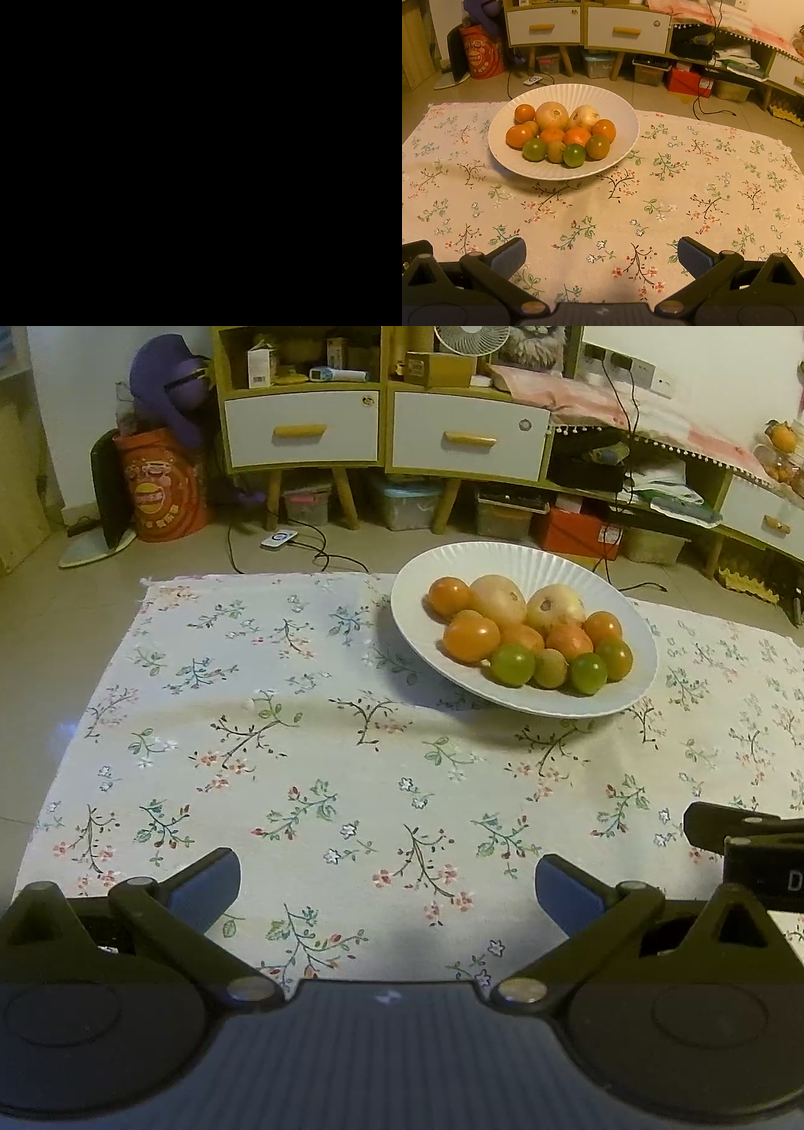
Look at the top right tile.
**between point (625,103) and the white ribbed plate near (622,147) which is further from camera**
Point (625,103), I'd say.

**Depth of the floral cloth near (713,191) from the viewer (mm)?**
Close to 287 mm.

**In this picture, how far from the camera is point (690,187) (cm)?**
I'd say 29.1 cm.

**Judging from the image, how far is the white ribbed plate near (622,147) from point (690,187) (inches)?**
They're about 4.0 in apart.

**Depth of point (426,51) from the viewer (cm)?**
Looks like 125.0 cm.

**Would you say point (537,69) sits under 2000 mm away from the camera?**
yes

